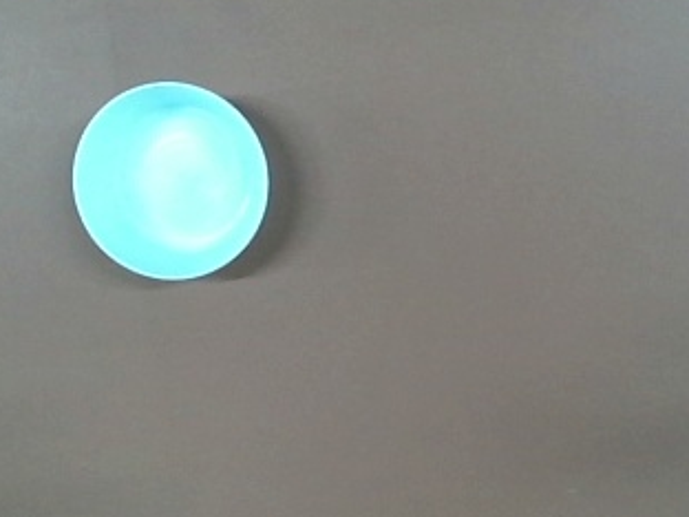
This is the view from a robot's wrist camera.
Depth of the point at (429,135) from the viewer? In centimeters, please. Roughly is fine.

56 centimeters

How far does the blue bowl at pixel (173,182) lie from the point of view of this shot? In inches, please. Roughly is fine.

22 inches

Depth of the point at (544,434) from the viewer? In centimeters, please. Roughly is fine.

58 centimeters

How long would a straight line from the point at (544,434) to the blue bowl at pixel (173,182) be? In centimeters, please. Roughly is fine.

30 centimeters

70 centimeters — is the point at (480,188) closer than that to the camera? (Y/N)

Y

